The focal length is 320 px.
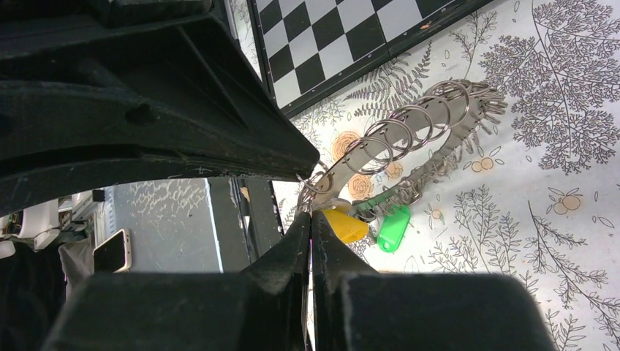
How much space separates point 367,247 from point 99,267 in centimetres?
65.3

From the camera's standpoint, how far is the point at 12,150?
0.08 meters

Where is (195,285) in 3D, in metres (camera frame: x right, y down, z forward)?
(-0.012, 0.011, 0.033)

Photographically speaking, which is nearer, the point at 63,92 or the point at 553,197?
the point at 63,92

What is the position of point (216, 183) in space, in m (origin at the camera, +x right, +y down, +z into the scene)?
(-0.143, 0.007, 0.466)

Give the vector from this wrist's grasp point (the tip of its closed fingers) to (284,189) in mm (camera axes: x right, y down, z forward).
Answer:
(-35, -6, 239)

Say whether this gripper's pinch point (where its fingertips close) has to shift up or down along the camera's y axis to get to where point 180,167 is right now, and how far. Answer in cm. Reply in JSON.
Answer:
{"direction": "up", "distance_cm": 2.3}

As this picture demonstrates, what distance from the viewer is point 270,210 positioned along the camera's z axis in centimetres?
39.8

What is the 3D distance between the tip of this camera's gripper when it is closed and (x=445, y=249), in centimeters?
17.2

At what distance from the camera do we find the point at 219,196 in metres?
0.46

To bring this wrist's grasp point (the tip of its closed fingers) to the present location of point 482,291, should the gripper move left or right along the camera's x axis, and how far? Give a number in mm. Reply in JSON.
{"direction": "right", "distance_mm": 18}

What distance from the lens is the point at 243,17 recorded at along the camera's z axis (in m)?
0.45

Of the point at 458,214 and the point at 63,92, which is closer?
the point at 63,92

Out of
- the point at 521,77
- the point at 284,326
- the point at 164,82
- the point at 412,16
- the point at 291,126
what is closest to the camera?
the point at 284,326

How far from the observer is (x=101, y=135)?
0.09 meters

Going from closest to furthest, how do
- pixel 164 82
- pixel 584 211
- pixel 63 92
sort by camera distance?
1. pixel 63 92
2. pixel 164 82
3. pixel 584 211

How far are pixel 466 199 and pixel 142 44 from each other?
25.1cm

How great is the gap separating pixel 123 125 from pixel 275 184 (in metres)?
0.30

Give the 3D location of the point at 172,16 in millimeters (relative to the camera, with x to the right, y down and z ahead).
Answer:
(-52, -61, 117)

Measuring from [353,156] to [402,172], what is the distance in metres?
0.17

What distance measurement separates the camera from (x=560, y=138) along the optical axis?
228 millimetres

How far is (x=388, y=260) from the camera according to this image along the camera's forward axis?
30.0cm

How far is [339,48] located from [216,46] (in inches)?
8.52

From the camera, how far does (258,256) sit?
40.6 cm

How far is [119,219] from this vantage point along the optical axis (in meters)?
0.67
